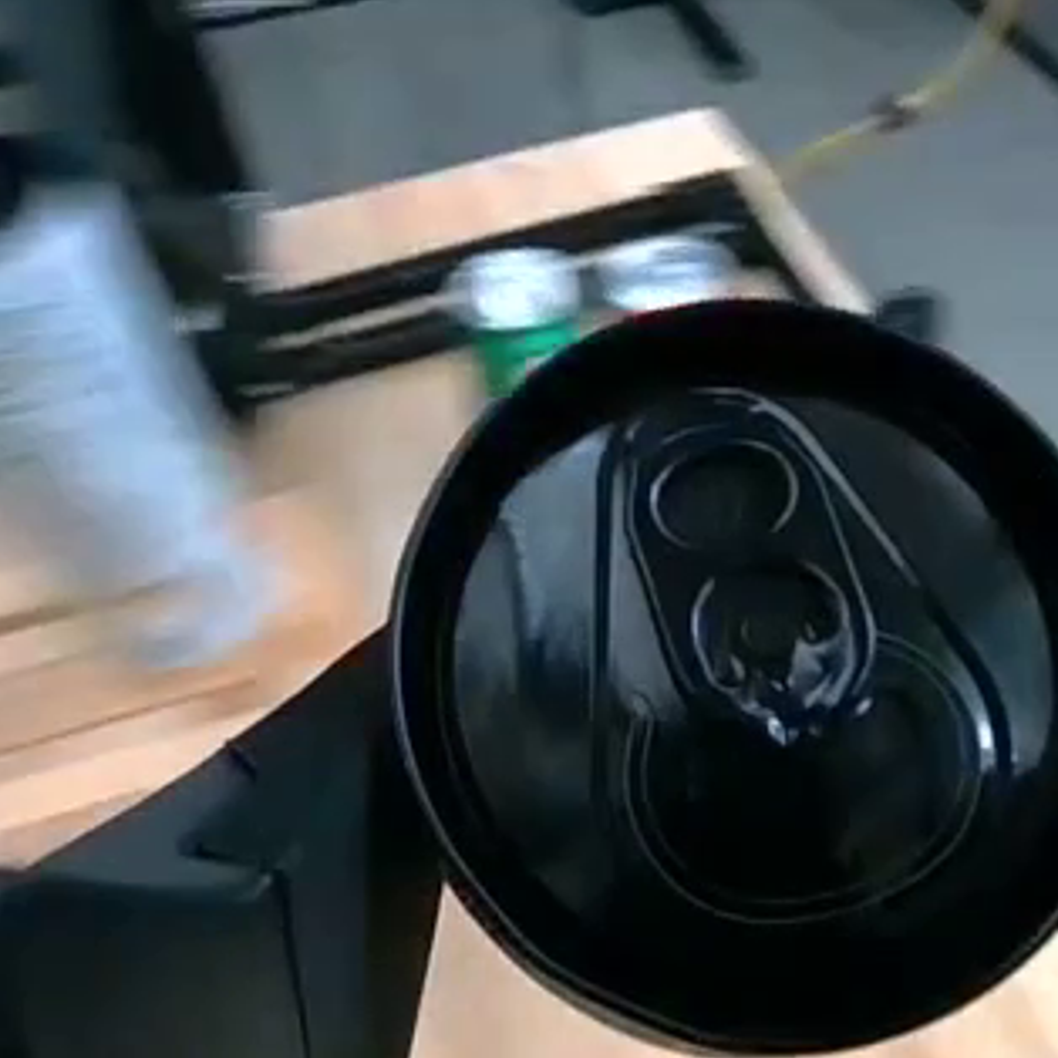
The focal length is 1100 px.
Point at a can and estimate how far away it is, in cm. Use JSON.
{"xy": [517, 284], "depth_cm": 52.3}
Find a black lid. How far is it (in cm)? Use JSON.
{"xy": [773, 662], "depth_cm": 8.0}
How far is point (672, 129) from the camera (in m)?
0.81
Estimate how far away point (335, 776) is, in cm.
7.1
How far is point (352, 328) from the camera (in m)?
0.68
